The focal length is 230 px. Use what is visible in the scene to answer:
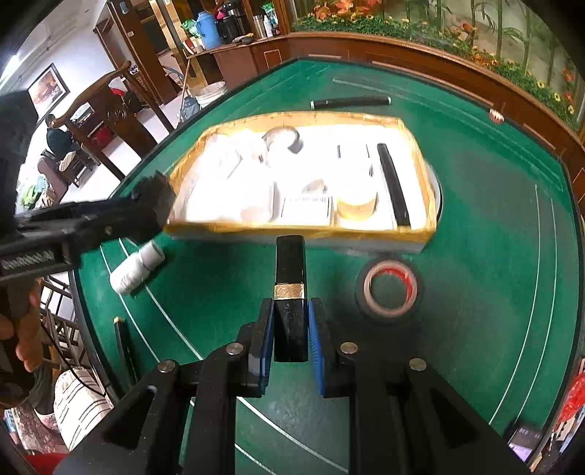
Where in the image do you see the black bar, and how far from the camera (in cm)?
(393, 183), 21.8 cm

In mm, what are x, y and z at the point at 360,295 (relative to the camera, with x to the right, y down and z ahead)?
(56, 41, 176)

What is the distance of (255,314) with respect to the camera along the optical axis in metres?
0.200

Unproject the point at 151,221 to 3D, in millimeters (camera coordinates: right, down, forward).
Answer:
(-95, -16, 131)

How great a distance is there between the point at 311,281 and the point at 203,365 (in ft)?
0.481

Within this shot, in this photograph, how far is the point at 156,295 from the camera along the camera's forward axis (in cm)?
22.9

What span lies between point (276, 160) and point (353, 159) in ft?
0.291

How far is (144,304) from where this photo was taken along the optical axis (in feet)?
0.740

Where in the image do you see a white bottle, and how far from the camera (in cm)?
(137, 269), 21.9 cm

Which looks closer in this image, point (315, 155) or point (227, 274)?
point (227, 274)

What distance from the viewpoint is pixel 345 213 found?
0.212m

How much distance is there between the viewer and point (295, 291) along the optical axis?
11.9 cm

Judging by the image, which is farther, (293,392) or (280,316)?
(293,392)

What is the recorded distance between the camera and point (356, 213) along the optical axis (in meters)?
0.204

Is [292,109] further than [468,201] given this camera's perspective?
Yes

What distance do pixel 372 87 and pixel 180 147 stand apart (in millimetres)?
416

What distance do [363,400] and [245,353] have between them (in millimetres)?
46

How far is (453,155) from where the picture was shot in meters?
0.245

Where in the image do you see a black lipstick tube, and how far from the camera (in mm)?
[290,289], 120 mm

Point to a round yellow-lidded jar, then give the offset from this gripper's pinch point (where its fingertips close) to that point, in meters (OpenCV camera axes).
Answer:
(357,201), offset (0.058, -0.076, 0.064)

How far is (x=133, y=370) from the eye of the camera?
0.179m
